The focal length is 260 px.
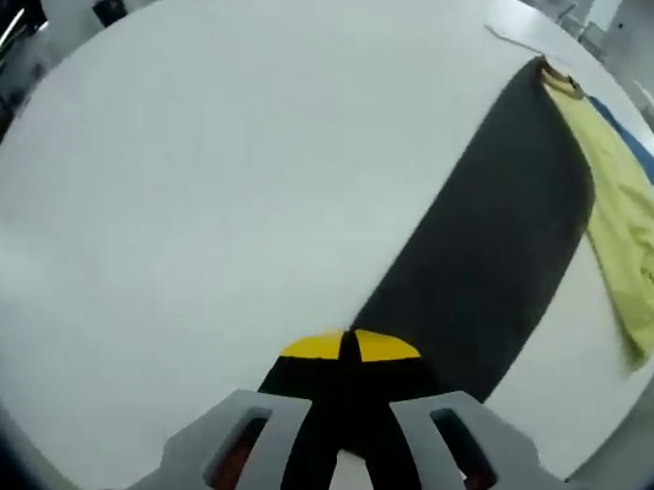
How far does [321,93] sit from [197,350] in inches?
7.96

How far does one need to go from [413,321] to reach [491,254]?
66 mm

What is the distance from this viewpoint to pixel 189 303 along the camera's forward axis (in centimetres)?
13.1

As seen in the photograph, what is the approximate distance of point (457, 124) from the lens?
0.174m

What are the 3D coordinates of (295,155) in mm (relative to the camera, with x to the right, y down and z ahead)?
(-21, -58, 163)

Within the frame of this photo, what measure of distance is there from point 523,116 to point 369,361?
26.5 cm

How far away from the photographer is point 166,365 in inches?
4.66

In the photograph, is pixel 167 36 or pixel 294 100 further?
pixel 167 36

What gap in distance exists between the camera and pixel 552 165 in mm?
160

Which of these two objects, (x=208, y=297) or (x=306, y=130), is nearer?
(x=208, y=297)

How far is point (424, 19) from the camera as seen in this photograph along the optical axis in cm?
25.9

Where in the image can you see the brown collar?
[553,74]

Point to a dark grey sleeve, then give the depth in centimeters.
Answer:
(497,240), 14.0 centimeters

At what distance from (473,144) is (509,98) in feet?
0.354

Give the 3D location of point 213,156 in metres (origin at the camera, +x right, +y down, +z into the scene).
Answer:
(-0.082, -0.061, 0.166)

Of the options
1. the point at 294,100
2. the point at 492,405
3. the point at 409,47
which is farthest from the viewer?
the point at 409,47

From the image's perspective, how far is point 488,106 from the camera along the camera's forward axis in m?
0.185

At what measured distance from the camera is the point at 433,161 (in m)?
0.161

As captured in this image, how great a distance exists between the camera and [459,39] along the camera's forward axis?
237mm
